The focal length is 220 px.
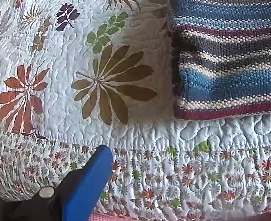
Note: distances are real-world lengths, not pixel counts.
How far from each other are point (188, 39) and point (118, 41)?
0.17 metres

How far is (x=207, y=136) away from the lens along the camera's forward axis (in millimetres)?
273

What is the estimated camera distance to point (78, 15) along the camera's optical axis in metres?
0.43

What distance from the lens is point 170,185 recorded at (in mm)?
265

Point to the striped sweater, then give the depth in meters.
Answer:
[262, 41], 0.223 meters

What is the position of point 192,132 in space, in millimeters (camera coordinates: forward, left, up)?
(282, -74, -30)

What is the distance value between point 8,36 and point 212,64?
1.842ft

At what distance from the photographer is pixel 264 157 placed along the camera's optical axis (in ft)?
0.76

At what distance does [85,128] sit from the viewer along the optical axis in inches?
13.30

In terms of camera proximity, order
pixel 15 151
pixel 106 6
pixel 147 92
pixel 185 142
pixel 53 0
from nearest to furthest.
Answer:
1. pixel 185 142
2. pixel 147 92
3. pixel 15 151
4. pixel 106 6
5. pixel 53 0

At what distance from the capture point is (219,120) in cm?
27.5

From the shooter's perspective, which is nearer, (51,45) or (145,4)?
(145,4)

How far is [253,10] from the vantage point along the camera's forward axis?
23.7 centimetres

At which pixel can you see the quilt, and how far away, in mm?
(55, 41), 431 mm

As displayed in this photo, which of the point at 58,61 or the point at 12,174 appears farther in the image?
the point at 58,61

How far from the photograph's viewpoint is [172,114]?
30.0 centimetres

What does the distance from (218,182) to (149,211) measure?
0.322 ft

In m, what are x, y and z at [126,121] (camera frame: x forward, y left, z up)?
(0.319, 0.013, -0.015)

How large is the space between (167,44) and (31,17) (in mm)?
403
